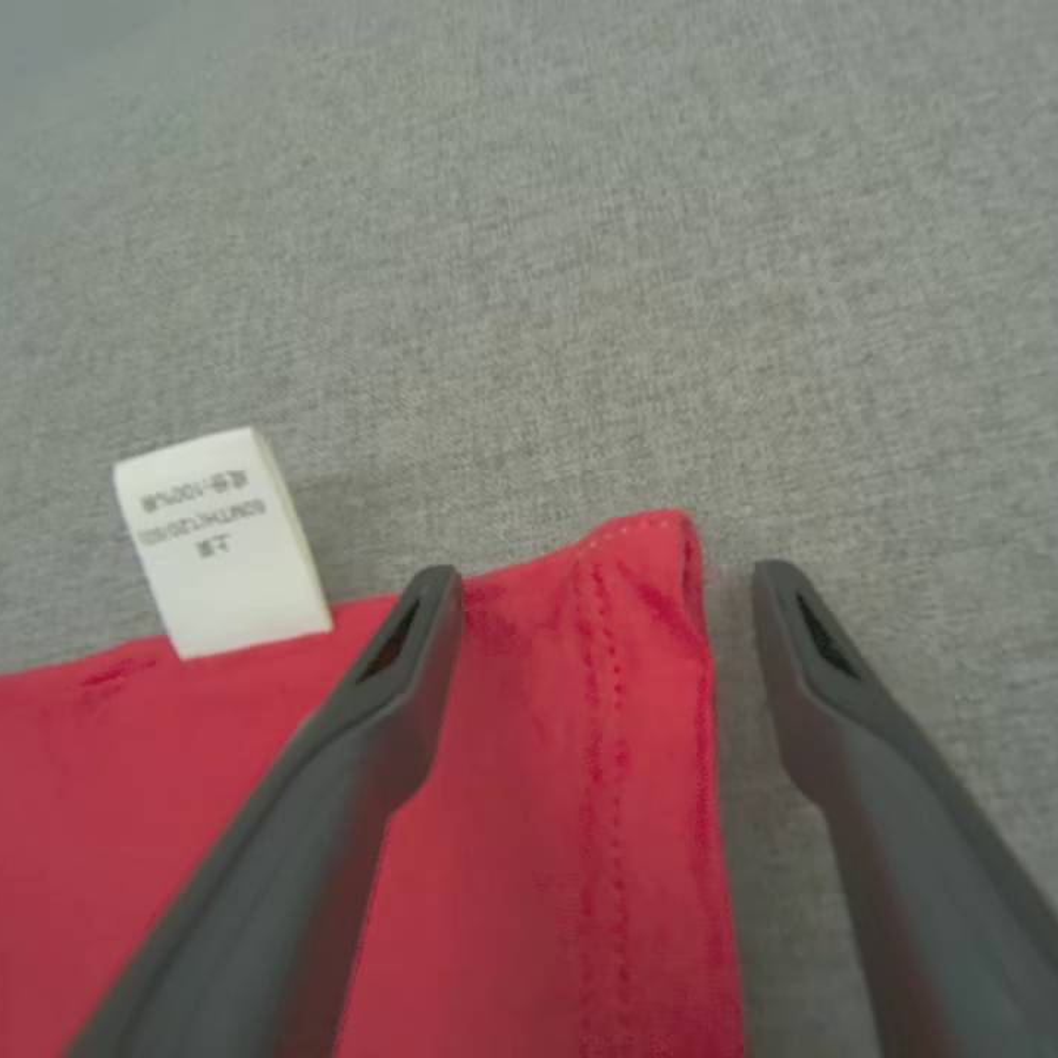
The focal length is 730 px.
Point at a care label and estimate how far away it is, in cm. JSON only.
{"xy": [203, 497], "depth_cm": 10.9}
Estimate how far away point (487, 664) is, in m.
0.109
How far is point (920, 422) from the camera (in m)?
0.108
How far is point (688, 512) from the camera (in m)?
0.112
